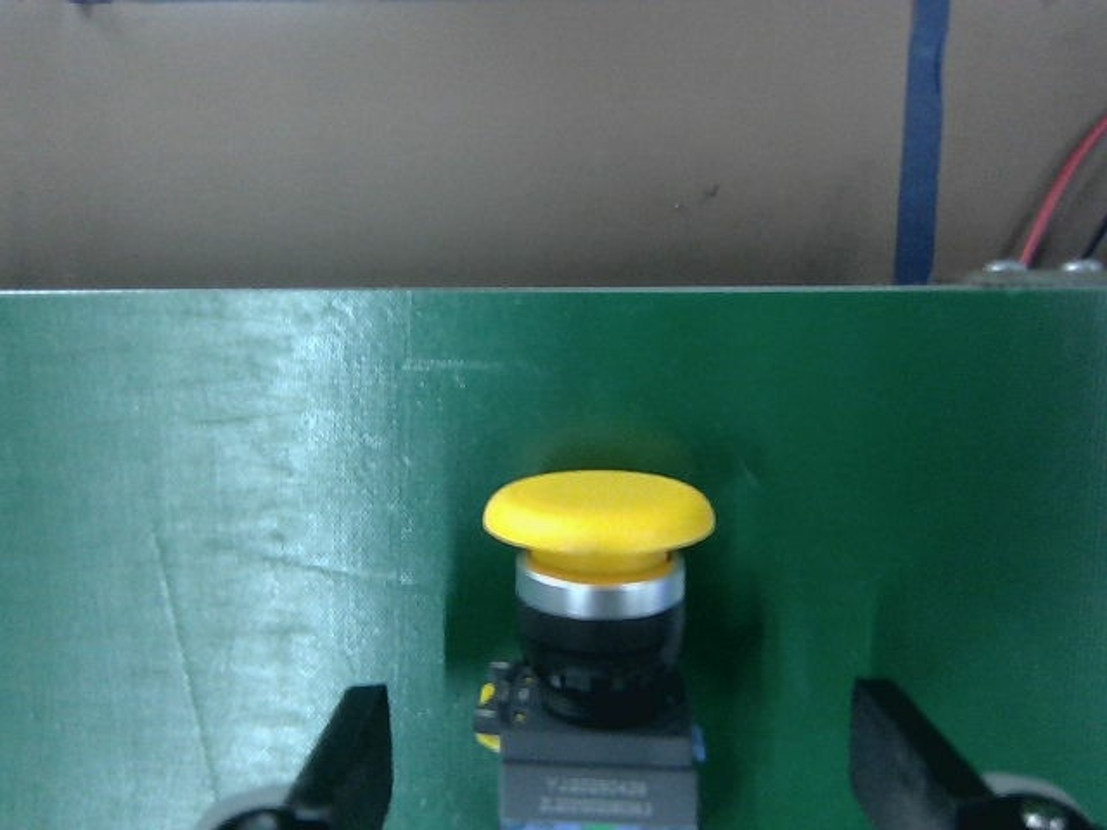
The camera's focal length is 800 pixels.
(1) how long is the yellow-capped button @ 594,526
Give it in cm.
Solution: Roughly 4.3 centimetres
